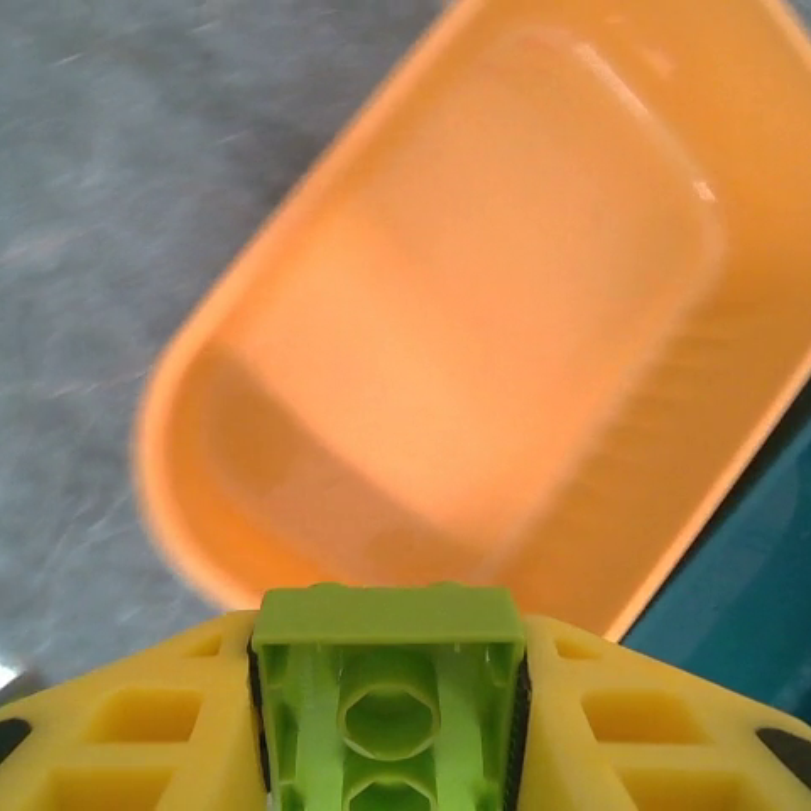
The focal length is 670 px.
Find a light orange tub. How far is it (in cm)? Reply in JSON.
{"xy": [526, 321], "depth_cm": 26.0}
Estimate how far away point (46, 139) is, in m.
0.213
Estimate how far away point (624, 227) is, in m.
0.267
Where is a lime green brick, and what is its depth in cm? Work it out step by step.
Pixel: (386, 683)
Edge pixels: (262, 697), (514, 697)
Size in the image = 514 - 262 = 252 px
Real size ≈ 2.8 cm
Depth = focal length × real size / size in the image = 670 × 2.8 / 252 = 7.4 cm
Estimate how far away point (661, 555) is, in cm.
21.6
